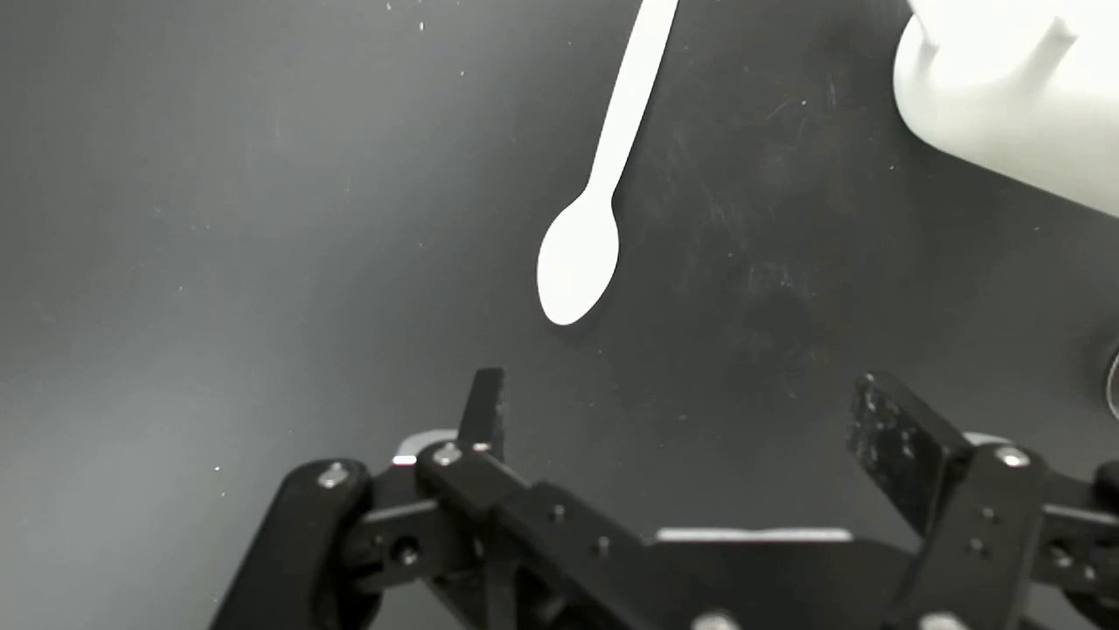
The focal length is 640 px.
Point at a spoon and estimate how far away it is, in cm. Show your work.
Pixel: (577, 261)
Opposite edges: (562, 325), (627, 44)
Span in the image = √((627 − 562)² + (325 − 44)²) = 288 px
Actual span ≈ 11.5 cm
Depth = focal length × actual span ÷ span in the image = 640 × 11.5 ÷ 288 = 25.6 cm
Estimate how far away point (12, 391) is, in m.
0.294
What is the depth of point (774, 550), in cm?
9.4
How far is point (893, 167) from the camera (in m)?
0.267
